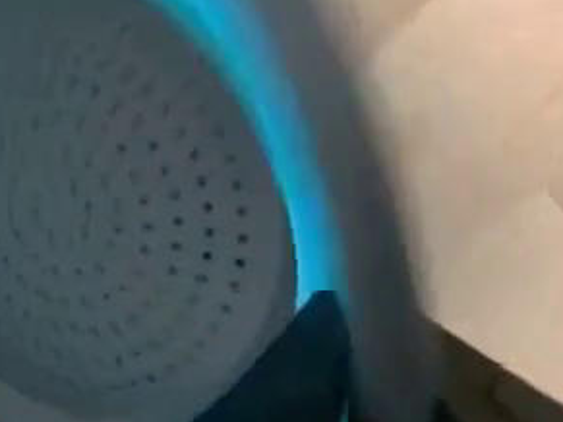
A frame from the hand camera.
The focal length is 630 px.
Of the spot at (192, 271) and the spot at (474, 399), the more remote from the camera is the spot at (192, 271).
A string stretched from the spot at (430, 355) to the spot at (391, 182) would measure 3.0 inches.
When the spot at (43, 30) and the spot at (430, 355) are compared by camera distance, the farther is the spot at (43, 30).
